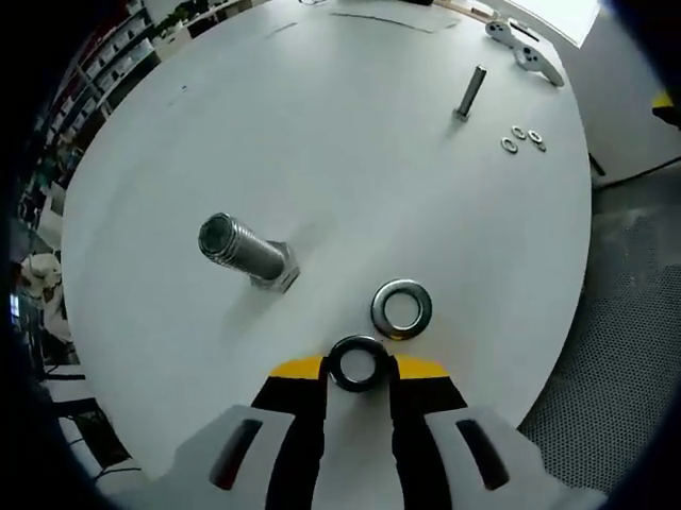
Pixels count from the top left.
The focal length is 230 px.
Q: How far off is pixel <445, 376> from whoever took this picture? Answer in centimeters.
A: 7.8
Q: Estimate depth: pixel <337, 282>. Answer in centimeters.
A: 13.5
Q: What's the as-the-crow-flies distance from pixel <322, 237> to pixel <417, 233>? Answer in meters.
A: 0.061
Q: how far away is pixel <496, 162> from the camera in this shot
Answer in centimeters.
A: 15.4
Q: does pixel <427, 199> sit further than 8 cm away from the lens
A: yes
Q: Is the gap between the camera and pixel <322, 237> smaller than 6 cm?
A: no
